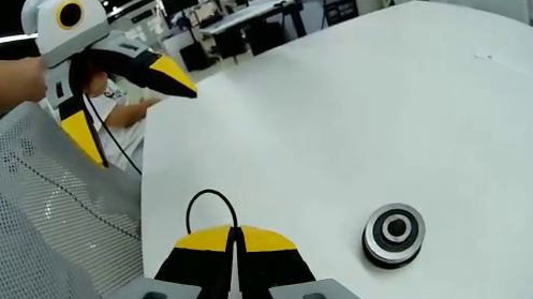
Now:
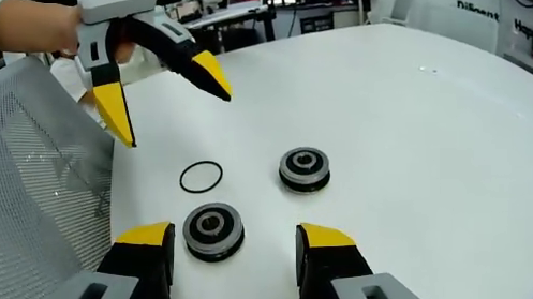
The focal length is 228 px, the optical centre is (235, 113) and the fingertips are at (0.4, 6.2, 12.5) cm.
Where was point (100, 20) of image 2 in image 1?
[61, 61]
